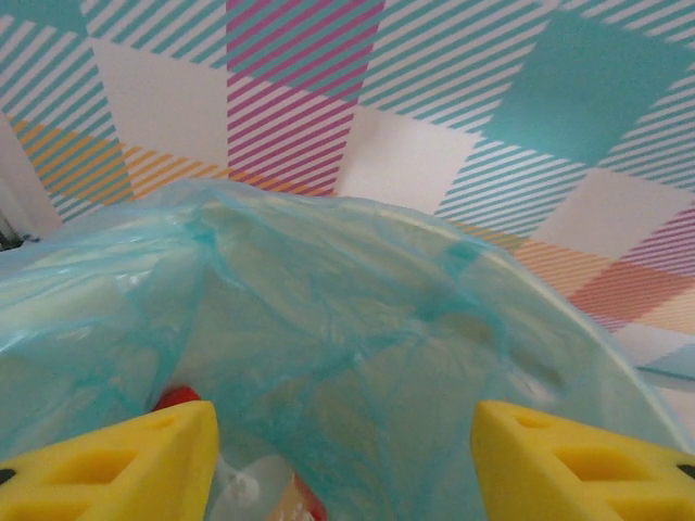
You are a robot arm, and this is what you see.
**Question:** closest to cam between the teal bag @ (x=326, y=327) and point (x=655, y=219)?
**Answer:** teal bag @ (x=326, y=327)

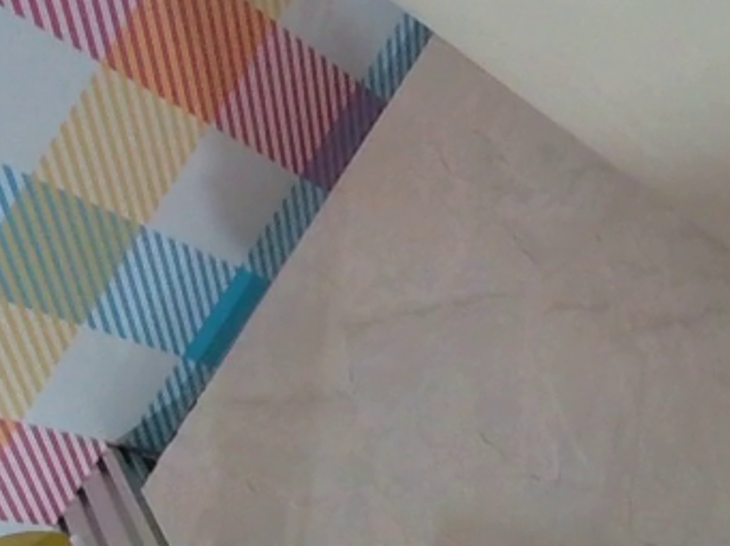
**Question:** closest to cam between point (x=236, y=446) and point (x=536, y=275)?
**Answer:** point (x=536, y=275)

